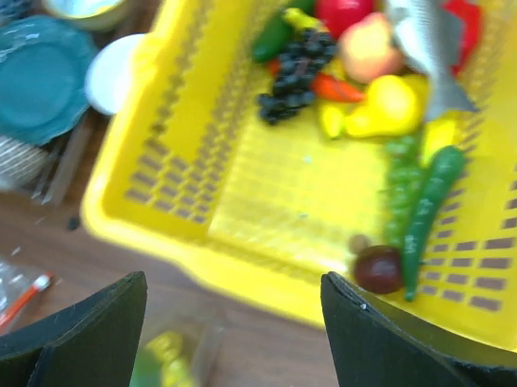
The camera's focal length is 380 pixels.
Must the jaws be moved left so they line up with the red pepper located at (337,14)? Nope
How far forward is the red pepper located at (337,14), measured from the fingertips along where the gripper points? 41.6 centimetres
